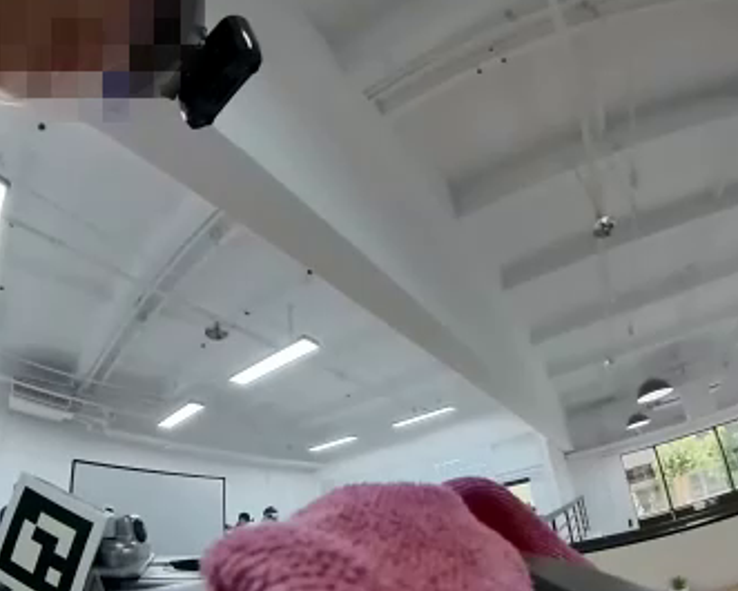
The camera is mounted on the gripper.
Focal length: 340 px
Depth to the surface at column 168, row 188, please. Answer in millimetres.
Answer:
Roughly 2424 millimetres
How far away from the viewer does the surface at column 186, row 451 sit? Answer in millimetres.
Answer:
Roughly 5291 millimetres
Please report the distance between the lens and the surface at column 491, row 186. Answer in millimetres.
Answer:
Roughly 2751 millimetres
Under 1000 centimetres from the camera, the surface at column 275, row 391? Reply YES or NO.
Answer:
YES
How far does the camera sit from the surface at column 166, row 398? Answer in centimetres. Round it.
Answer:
Roughly 544 centimetres
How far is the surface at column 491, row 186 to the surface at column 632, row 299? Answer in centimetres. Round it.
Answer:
Roughly 313 centimetres
